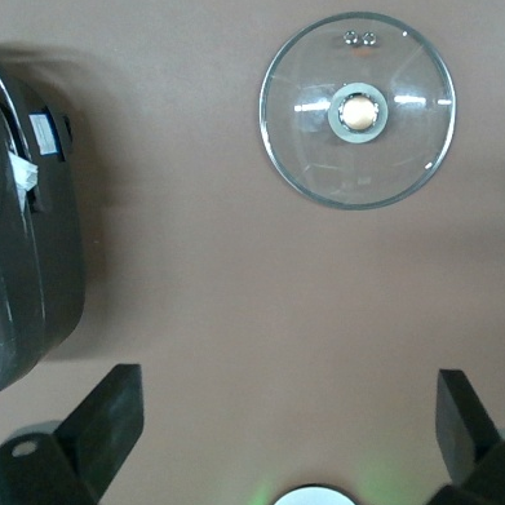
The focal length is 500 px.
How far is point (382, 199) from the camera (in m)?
0.643
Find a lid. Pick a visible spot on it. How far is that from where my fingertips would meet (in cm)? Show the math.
Where the fingertips would meet: at (290, 396), depth ≈ 16.4 cm
Lid: at (357, 94), depth ≈ 61.1 cm
Forward = object depth − fingertip depth = 61.1 − 16.4 = 44.7 cm
Right of the fingertips ≈ 5.3 cm
Down from the fingertips ≈ -19.9 cm
Total distance = √(forward² + right² + down²) = √(44.7² + 5.3² + (-19.9)²) = 49.2 cm
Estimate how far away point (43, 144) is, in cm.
52.8
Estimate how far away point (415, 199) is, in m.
0.643
